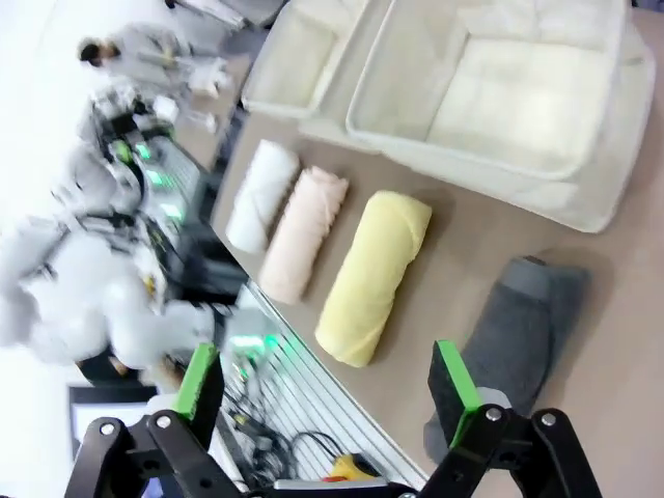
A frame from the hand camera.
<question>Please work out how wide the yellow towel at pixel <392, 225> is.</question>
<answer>about 6.8 cm</answer>
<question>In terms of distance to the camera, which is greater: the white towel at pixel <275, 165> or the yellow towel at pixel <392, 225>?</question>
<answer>the white towel</answer>
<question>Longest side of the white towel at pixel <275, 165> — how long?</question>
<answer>about 21.3 cm</answer>
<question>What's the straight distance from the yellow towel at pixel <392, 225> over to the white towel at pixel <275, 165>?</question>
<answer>about 32.6 cm</answer>
